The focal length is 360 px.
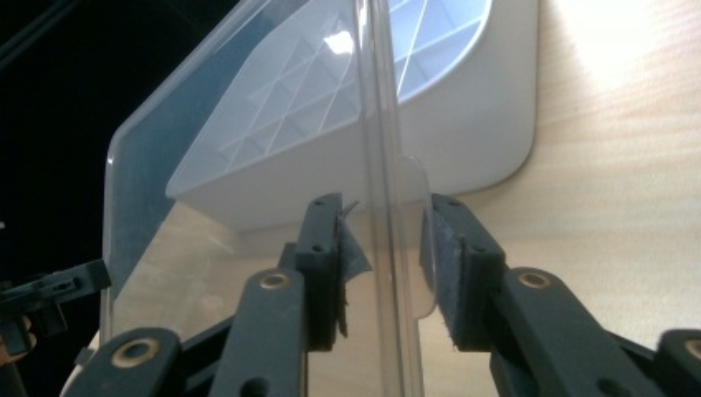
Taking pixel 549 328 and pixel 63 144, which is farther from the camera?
pixel 63 144

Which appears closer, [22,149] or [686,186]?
[686,186]

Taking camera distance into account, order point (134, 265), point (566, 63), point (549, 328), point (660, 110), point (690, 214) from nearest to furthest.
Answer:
point (549, 328)
point (690, 214)
point (660, 110)
point (566, 63)
point (134, 265)

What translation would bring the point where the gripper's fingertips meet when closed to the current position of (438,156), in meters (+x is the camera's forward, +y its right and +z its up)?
(0.073, 0.037, 0.028)

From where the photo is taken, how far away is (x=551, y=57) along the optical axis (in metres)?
0.224

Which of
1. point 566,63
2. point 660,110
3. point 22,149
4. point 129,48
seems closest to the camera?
point 660,110

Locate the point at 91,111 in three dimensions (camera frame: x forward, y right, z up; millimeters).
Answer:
(1109, -803, 269)

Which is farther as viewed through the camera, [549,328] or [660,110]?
[660,110]

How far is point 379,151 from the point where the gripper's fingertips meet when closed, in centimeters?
3.1

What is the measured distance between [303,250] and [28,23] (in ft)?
4.598

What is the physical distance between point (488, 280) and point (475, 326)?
0.010m

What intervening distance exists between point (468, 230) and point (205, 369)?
0.057 metres

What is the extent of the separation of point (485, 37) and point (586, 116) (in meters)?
0.085

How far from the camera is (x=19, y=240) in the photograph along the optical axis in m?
1.031

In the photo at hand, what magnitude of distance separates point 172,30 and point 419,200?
1428 millimetres

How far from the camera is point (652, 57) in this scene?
0.595 feet

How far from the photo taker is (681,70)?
16.9cm

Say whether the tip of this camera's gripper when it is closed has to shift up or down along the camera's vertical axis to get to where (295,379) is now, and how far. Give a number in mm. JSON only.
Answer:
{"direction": "down", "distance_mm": 18}

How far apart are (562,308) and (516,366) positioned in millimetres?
13

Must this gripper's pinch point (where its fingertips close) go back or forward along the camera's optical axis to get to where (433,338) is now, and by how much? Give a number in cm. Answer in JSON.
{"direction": "forward", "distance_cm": 6.0}

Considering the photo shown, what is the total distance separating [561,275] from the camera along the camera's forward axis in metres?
0.153

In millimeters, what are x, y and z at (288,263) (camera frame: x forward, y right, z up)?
(77, -13, -14)

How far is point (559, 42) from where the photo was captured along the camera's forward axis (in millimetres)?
226

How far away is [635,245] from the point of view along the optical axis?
0.466ft

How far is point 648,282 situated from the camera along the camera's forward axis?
0.438 ft

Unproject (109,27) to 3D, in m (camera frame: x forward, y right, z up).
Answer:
(1.123, -0.756, 0.538)

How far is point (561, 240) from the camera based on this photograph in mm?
161
